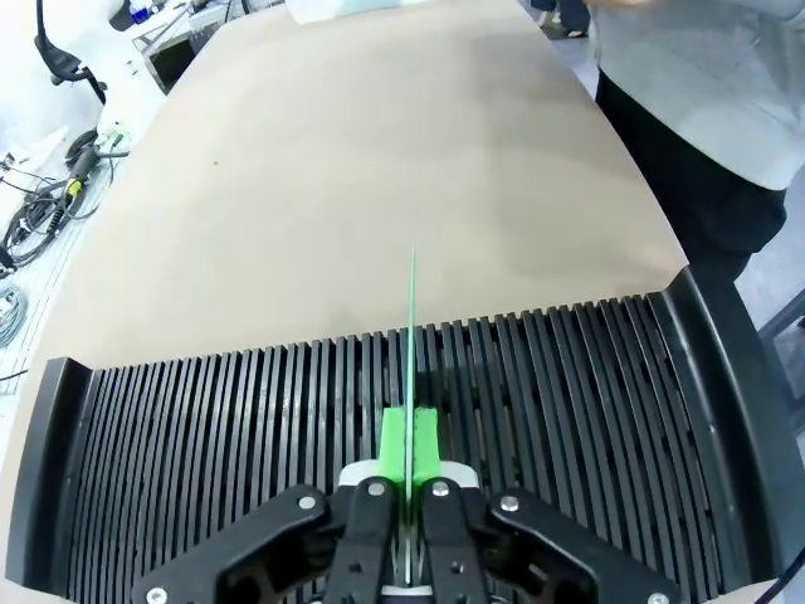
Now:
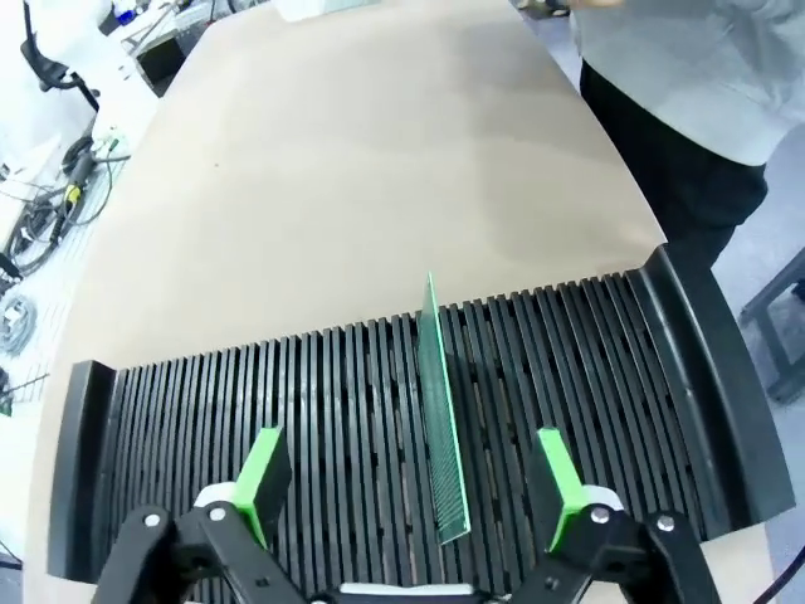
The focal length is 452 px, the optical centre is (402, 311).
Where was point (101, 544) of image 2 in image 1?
[63, 553]
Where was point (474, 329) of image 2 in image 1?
[480, 349]
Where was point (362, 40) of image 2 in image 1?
[376, 45]
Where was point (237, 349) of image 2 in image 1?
[217, 356]
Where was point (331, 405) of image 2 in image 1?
[315, 426]
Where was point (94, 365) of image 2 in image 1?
[69, 363]
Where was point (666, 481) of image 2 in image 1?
[683, 526]
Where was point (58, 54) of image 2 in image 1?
[67, 43]
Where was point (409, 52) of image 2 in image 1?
[423, 58]
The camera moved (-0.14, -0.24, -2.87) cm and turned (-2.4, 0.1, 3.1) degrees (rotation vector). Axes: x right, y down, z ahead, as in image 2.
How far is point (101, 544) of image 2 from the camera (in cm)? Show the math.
Same point in image 1: (63, 553)
Lens distortion: too large to triangulate
Depth by eye ~ 24.8 cm
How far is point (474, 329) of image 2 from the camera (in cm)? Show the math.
Same point in image 1: (480, 349)
Lens distortion: small
Corrected for the turn = (480, 349) rotated by (2.4, -0.1, -3.1) degrees = (480, 326)
Parallax in x = 480 - 474 = 6 px, too small to triangulate
Depth by eye ~ 27.9 cm
